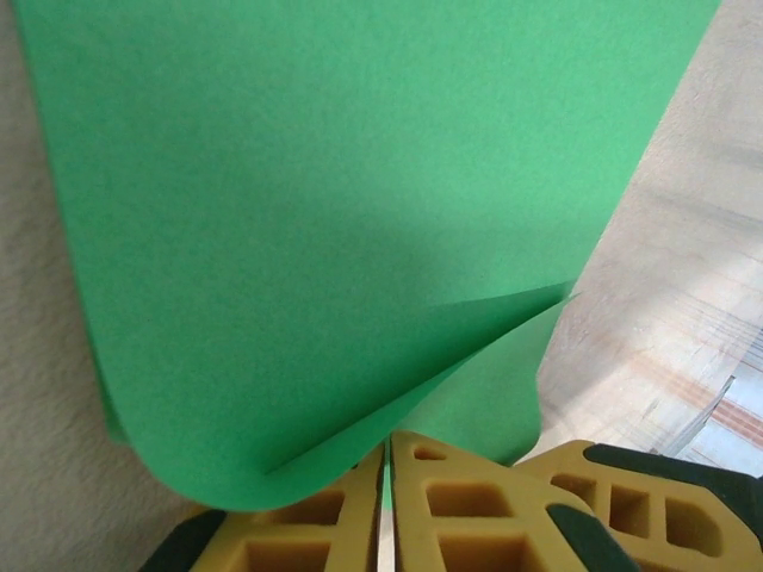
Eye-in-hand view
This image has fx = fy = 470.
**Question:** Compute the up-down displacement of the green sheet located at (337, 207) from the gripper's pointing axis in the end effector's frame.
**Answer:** 6 cm up.

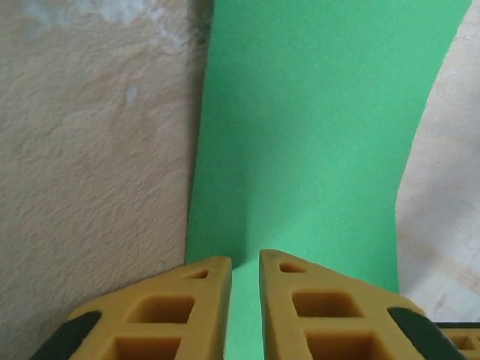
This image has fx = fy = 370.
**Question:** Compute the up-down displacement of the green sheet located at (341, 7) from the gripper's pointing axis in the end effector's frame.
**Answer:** 6 cm up.

